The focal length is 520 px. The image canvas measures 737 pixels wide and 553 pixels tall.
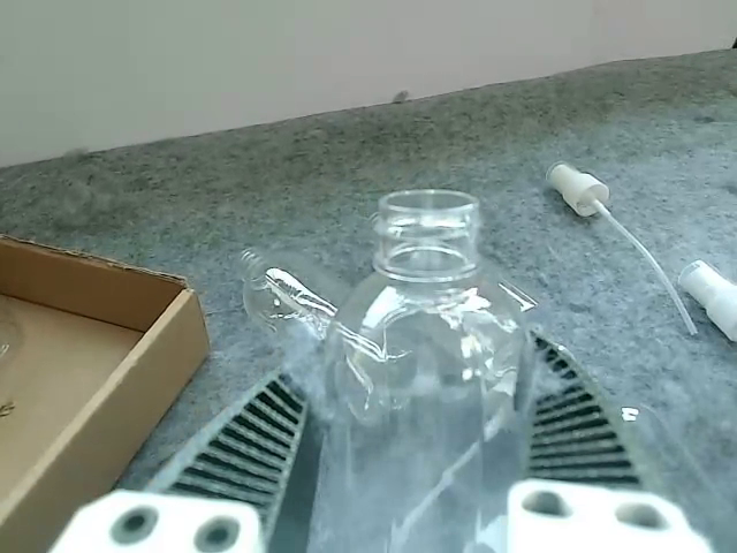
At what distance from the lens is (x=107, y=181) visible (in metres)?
0.399

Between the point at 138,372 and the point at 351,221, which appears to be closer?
the point at 138,372

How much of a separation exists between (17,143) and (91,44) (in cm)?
9.9

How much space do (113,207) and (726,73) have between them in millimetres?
673

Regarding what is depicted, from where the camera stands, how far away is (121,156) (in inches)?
17.15

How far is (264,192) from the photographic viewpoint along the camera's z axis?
39.2 cm

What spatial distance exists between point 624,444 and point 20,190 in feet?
1.420

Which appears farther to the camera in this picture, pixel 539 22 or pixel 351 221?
pixel 539 22

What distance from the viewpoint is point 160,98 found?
418 mm

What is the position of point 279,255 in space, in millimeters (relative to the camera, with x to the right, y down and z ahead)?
(-56, -11, 328)

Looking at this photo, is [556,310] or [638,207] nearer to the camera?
[556,310]

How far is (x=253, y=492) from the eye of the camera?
91mm

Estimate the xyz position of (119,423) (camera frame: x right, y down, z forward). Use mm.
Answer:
(-95, 58, 201)

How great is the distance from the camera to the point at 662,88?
0.571 meters

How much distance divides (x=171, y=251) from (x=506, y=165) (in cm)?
27.3

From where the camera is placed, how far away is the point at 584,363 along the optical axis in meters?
0.265

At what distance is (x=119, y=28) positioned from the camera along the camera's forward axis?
375 mm

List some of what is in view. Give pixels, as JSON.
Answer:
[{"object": "clear bottle", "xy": [425, 346]}]
